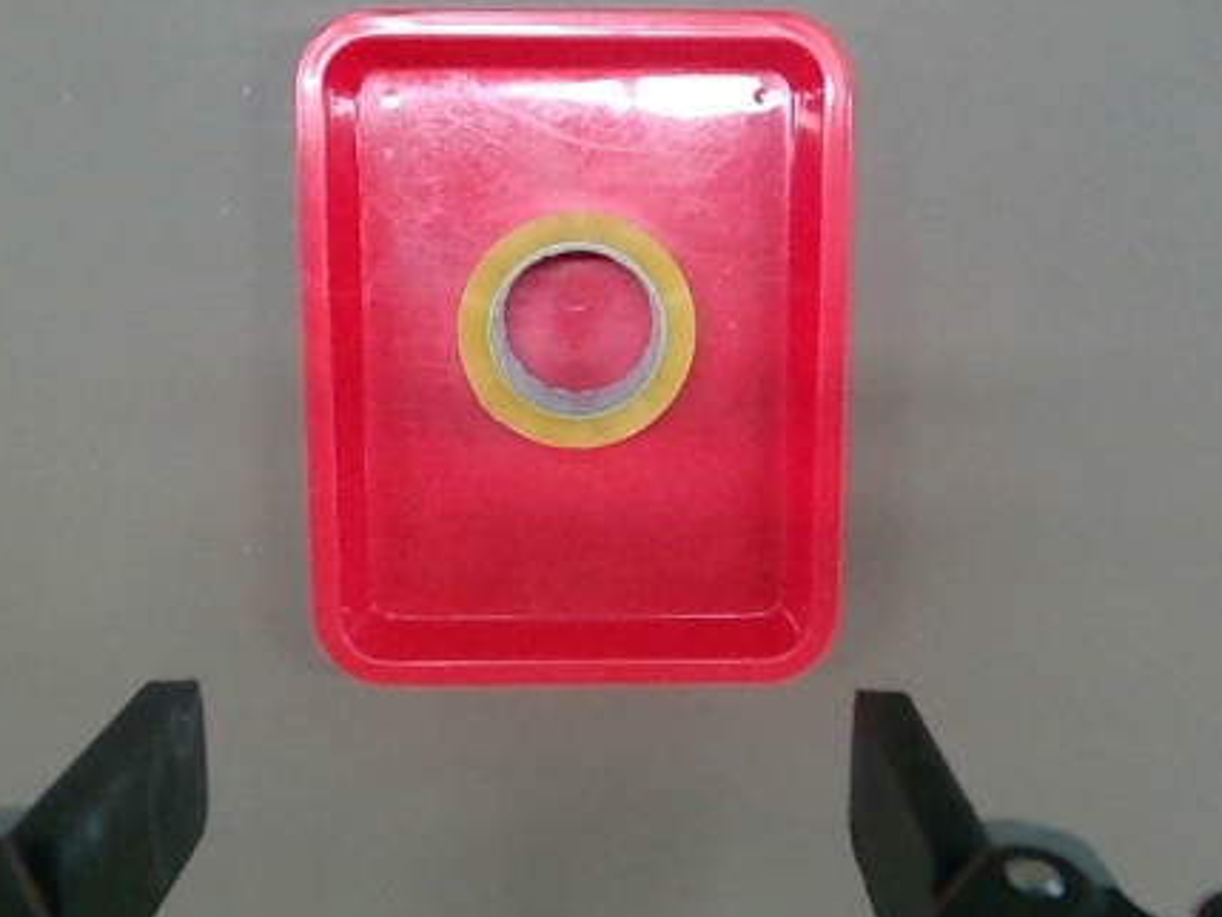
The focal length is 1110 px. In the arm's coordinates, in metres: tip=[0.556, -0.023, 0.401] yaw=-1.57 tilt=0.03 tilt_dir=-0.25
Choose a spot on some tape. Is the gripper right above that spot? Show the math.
Tape: at (542, 411)
Where the gripper would land: (576, 366)
Error right in the image ≈ -0.016 m
Error up in the image ≈ -0.014 m
Image right, in the arm's axes = (cos(yaw), sin(yaw)) = (cos(-1.57), sin(-1.57)) = (0.001, -1.000)
Image up, in the arm's axes = (-sin(yaw), cos(yaw)) = (1.000, 0.001)
Move = error right * image right + error up * image up = -0.016 * (0.001, -1.000) + (-0.014) * (1.000, 0.001) = (-0.014, 0.016) m
New position = tip + move = (0.556, -0.023) + (-0.014, 0.016) = (0.542, -0.007) m
Distance to move = sqrt((-0.014)^2 + 0.016^2) = 0.021 m
Lined up (within 0.02 m)? 0.021 >= 0.02, so no
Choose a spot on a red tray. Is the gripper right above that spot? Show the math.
Red tray: at (576, 465)
Where the gripper would land: (576, 366)
Error right in the image ≈ -0.001 m
Error up in the image ≈ -0.052 m
Image right, in the arm's axes = (cos(yaw), sin(yaw)) = (cos(-1.57), sin(-1.57)) = (0.001, -1.000)
Image up, in the arm's axes = (-sin(yaw), cos(yaw)) = (1.000, 0.001)
Move = error right * image right + error up * image up = -0.001 * (0.001, -1.000) + (-0.052) * (1.000, 0.001) = (-0.052, 0.001) m
New position = tip + move = (0.556, -0.023) + (-0.052, 0.001) = (0.504, -0.022) m
Distance to move = sqrt((-0.052)^2 + 0.001^2) = 0.052 m
Lined up (within 0.02 m)? 0.052 >= 0.02, so no
